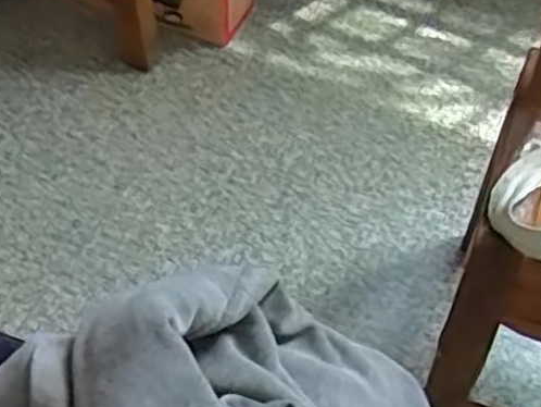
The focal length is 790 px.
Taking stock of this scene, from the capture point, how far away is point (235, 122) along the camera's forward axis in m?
1.07

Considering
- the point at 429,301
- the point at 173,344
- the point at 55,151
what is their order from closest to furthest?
the point at 173,344 < the point at 429,301 < the point at 55,151

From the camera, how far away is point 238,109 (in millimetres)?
1084

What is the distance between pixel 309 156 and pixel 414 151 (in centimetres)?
14.4

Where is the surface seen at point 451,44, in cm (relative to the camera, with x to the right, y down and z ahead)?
(27.4, -24.2, 119.0)

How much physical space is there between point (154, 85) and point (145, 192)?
0.616 ft

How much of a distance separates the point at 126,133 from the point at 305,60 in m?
0.29

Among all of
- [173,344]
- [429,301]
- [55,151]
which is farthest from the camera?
[55,151]

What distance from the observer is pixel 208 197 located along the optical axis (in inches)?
39.00

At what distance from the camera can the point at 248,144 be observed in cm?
104.9

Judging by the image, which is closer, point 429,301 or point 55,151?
point 429,301

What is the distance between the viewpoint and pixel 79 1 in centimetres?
116.2

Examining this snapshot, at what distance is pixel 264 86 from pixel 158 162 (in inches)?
7.77

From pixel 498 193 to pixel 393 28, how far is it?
0.65 m

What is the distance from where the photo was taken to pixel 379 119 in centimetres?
108.9

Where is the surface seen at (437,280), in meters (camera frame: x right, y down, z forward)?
(0.198, 0.091, 0.935)

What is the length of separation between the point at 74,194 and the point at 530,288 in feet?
1.93

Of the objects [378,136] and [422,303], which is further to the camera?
[378,136]

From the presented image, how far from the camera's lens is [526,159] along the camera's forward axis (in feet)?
2.09

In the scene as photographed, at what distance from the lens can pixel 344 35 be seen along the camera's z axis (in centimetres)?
118.4

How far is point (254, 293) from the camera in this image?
15.69 inches

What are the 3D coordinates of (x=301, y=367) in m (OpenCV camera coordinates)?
(0.017, 0.089, 0.431)
